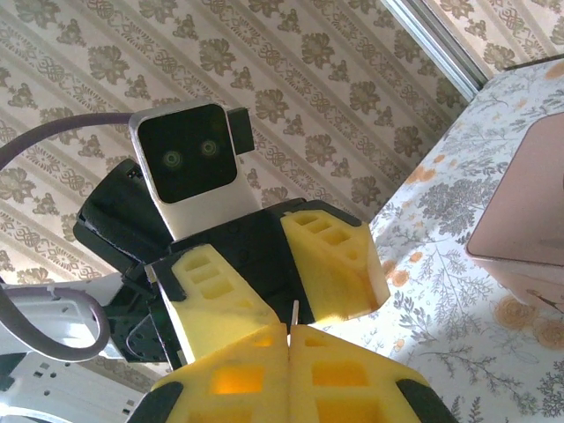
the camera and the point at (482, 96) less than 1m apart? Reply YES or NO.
YES
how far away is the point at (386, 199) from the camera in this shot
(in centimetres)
76.8cm
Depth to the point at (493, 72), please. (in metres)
0.689m
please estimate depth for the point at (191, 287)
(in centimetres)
12.3cm
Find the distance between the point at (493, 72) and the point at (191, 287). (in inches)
31.1in
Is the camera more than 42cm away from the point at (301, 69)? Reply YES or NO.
YES
